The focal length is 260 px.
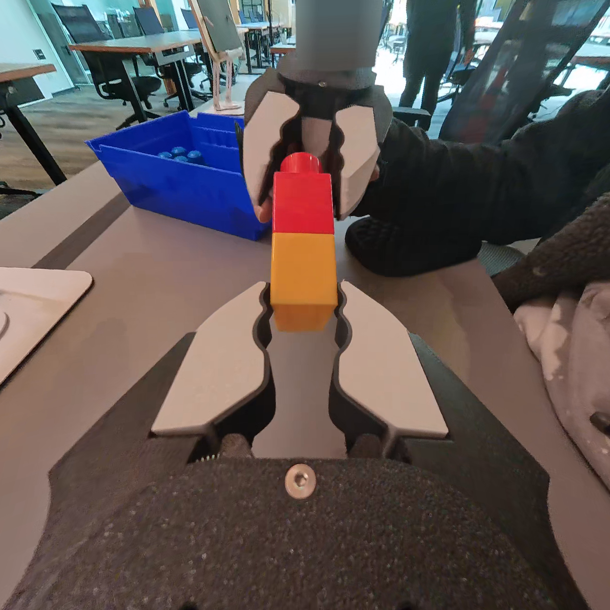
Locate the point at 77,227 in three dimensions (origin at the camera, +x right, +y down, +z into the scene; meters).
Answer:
(-0.368, -0.126, 0.413)

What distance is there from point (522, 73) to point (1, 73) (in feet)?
7.293

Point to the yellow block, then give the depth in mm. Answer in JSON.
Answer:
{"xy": [303, 270], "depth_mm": 122}

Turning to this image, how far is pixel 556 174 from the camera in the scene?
29.2cm

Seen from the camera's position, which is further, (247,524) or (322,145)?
(322,145)

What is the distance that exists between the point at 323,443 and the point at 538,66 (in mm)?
1159

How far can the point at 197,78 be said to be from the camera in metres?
4.274

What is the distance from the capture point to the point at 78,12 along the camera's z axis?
2422 millimetres

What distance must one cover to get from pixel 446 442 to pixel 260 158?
0.158 m

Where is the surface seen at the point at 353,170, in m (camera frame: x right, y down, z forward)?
(0.028, -0.078, 0.148)

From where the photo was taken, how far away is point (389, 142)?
270 mm

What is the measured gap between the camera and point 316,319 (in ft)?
0.436

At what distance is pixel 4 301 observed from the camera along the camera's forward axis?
29.9 centimetres

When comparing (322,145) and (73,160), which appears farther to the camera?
(73,160)

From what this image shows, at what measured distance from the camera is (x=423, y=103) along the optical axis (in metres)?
2.149

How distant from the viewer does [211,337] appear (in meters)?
0.089

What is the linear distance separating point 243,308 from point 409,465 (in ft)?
0.252

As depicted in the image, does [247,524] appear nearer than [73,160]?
Yes
